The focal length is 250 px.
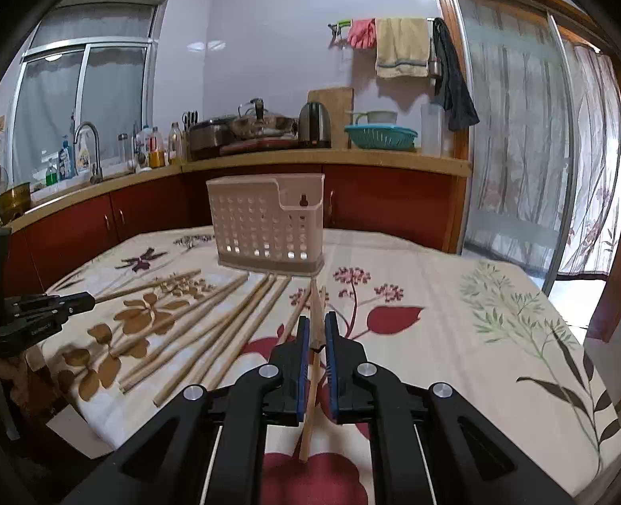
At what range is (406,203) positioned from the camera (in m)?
0.600

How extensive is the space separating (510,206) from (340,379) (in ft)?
4.733

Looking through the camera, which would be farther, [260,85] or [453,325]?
[260,85]

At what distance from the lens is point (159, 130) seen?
3.936 ft

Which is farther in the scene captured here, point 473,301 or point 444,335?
point 473,301

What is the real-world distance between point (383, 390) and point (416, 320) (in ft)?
0.756

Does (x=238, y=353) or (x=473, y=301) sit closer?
(x=238, y=353)

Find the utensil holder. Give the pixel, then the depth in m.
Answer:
[270,225], 0.349 m

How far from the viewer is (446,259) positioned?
41.0 cm

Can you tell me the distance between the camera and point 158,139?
114.9 cm

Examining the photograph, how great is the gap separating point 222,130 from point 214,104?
0.653 meters

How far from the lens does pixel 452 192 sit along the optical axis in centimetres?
53.0

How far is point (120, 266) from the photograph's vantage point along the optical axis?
1.369ft

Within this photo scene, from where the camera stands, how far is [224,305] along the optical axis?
0.989 ft

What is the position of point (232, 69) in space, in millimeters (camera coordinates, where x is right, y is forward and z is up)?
(-547, 1290, 1283)

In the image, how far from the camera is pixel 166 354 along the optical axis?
21.2 cm

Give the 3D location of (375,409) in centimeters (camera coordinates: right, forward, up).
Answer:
(1.8, 5.5, -4.3)

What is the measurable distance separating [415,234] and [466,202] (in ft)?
2.436
